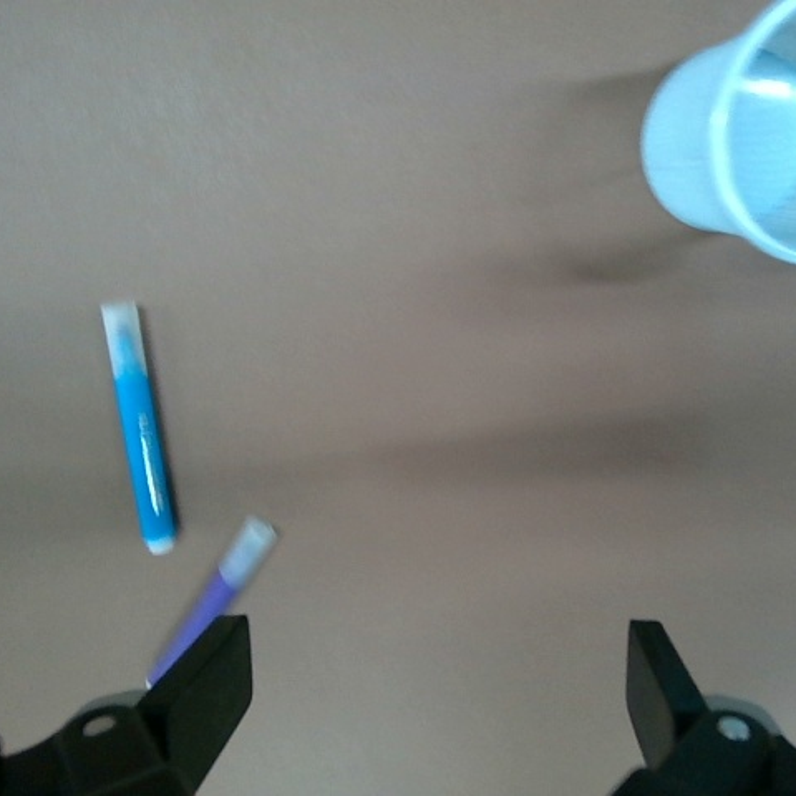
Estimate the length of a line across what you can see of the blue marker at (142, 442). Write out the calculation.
Real size ≈ 13.6 cm
Endpoints: (118, 303), (162, 553)
Apparent size = sqrt((162 - 118)^2 + (553 - 303)^2) = 254 px
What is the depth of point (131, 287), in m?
0.311
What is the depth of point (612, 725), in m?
0.409
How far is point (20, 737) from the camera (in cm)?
39.6
